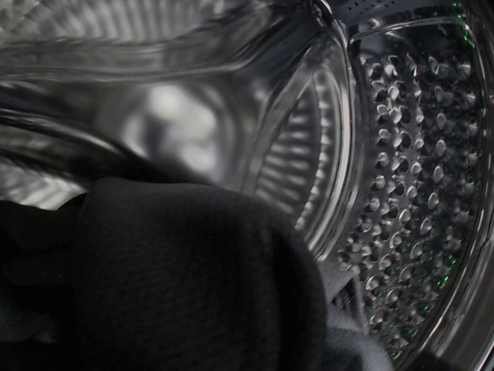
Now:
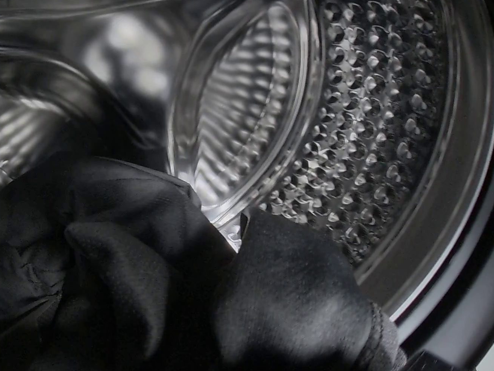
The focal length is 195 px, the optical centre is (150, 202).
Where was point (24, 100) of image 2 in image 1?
[47, 178]
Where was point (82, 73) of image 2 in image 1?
[120, 151]
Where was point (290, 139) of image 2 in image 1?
[335, 211]
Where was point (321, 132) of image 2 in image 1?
[367, 200]
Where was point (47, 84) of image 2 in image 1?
[77, 163]
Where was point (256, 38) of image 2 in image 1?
[299, 106]
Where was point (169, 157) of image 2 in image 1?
hidden
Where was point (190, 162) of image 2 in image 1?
hidden
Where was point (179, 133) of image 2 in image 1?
hidden
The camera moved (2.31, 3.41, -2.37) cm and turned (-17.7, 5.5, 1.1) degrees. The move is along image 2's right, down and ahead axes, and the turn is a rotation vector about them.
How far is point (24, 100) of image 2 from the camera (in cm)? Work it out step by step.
In image 1: (47, 178)
Lens distortion: too large to triangulate
Estimated depth ≈ 15.7 cm
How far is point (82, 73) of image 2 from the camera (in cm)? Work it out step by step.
In image 1: (120, 151)
Lens distortion: too large to triangulate
Estimated depth ≈ 14.4 cm
